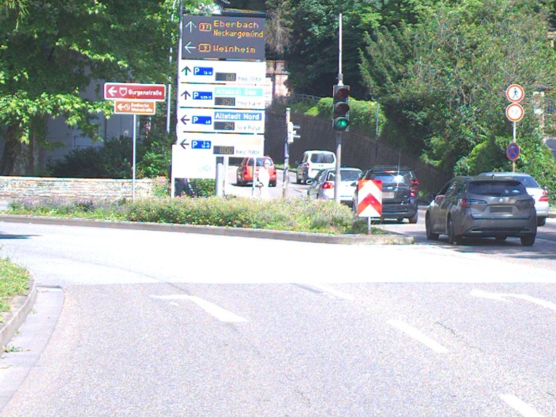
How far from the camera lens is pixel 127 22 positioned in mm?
65036

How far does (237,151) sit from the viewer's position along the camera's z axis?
46115 mm

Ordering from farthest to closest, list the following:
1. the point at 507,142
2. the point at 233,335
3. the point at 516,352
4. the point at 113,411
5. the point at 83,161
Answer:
the point at 83,161 > the point at 507,142 > the point at 233,335 > the point at 516,352 > the point at 113,411

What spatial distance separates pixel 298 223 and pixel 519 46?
928 inches

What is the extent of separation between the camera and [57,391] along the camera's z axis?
12.7 meters

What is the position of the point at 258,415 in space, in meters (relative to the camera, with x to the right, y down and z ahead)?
(-0.11, 1.23, 11.32)

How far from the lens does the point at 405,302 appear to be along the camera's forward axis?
2068 centimetres

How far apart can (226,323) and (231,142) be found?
94.2 ft

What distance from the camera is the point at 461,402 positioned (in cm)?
1210

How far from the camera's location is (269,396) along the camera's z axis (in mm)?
12388

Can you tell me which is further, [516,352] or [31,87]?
[31,87]

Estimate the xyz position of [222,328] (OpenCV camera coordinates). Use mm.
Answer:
(-508, 1098, 17466)

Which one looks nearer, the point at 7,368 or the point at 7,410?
the point at 7,410

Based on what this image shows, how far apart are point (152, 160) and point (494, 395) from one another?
5623 centimetres

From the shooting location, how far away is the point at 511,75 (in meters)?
62.8

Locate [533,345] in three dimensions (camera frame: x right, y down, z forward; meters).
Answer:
(2.16, 1.15, 15.91)

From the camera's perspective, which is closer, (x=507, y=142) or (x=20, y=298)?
(x=20, y=298)

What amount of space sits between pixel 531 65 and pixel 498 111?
2.13m

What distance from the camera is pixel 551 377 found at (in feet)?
44.1

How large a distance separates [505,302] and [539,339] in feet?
13.8

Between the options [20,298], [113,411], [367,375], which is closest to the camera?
[113,411]

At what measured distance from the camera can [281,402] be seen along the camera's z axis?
1207cm

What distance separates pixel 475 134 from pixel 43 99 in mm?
16248
